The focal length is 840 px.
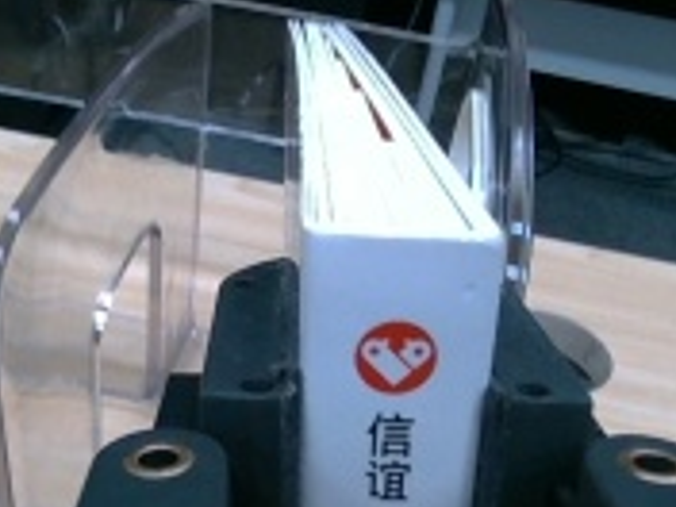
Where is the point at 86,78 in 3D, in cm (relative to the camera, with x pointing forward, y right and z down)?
(25.7, -7.8, -5.4)

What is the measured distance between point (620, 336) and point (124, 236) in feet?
0.729

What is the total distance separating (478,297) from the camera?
2.89 inches

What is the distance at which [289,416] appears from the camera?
0.076 meters

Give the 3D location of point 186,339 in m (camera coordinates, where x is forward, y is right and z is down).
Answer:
(0.299, -0.055, 0.031)

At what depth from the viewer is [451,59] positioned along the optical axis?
218mm

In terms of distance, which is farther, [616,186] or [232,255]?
[616,186]

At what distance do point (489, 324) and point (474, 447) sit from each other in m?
0.012

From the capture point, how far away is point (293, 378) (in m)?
0.078

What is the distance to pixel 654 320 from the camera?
358 millimetres

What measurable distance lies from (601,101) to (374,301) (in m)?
2.057

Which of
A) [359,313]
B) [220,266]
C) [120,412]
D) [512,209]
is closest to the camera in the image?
[359,313]

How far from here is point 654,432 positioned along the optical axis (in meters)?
0.298

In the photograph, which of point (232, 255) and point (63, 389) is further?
point (232, 255)

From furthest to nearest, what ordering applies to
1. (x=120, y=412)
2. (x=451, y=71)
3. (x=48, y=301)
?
1. (x=120, y=412)
2. (x=451, y=71)
3. (x=48, y=301)

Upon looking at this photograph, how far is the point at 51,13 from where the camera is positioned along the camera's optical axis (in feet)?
0.819

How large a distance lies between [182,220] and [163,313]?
0.098 feet

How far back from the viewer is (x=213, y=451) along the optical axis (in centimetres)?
7.1

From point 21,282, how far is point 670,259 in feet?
5.331

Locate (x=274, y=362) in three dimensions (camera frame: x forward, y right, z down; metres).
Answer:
(0.081, -0.006, 0.011)

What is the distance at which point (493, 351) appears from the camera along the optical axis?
83 millimetres

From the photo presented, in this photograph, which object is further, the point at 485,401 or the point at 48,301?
the point at 48,301

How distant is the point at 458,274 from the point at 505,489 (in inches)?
0.83
